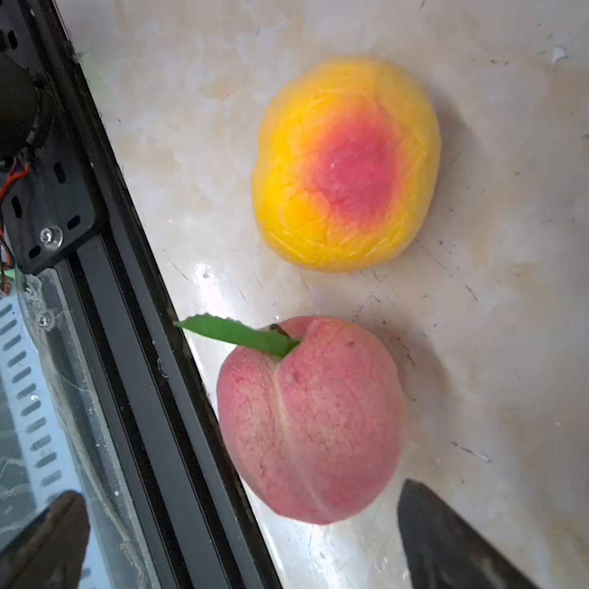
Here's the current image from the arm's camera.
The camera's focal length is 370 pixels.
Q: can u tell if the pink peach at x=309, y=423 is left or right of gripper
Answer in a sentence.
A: To center on the pink peach at x=309, y=423, the arm must translate right.
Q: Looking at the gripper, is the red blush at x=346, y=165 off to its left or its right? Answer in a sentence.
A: With respect to the fingers, the red blush at x=346, y=165 is located on the right.
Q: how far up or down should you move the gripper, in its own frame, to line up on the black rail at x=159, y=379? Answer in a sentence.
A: The TCP, moving up or down in the gripper's frame to center on the black rail at x=159, y=379, needs to go 5.2 centimeters down.
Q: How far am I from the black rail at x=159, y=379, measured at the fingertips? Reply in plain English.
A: Distance from the fingertips to the black rail at x=159, y=379: 13.9 centimeters.
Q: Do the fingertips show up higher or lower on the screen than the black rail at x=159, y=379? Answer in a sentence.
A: The fingertips are lower in the shot.
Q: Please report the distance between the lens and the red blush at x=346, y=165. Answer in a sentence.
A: Seen from the camera, the red blush at x=346, y=165 lies at a depth of 12.3 centimeters.
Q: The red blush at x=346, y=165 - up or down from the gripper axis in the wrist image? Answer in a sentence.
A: To be aimed dead at the red blush at x=346, y=165, I should move in my camera view up.
